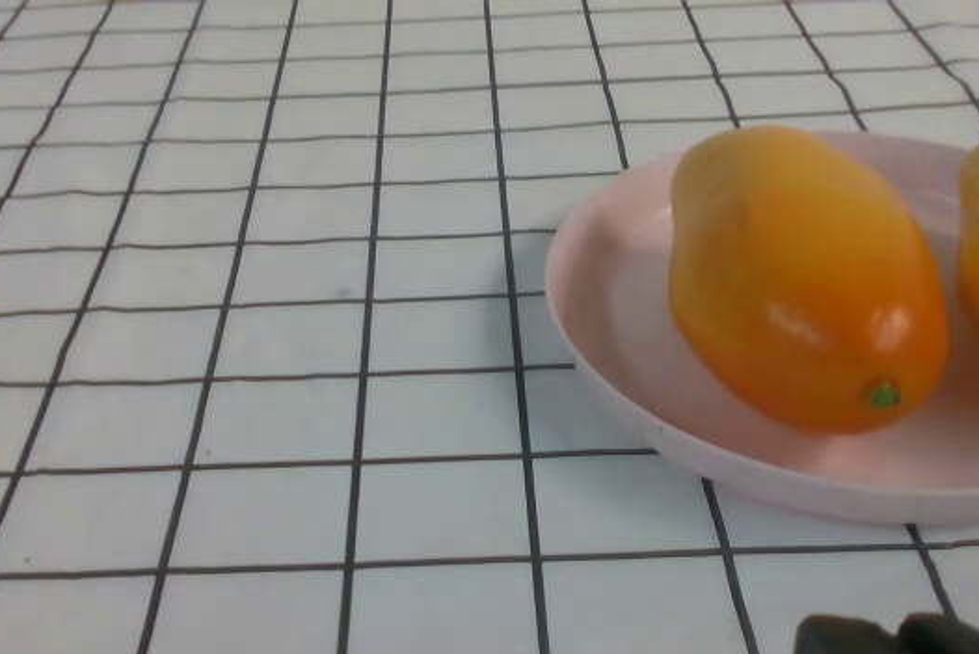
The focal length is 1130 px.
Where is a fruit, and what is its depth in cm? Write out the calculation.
Location: (806, 280)
Endpoints: (669, 281), (938, 281)
Apparent size = 938 - 669 = 269 px
True size: about 7.0 cm
Depth = focal length * true size / apparent size = 1130 * 7.0 / 269 = 29.4 cm
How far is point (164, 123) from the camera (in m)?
0.491
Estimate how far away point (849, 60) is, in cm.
50.4
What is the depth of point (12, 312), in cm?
38.9
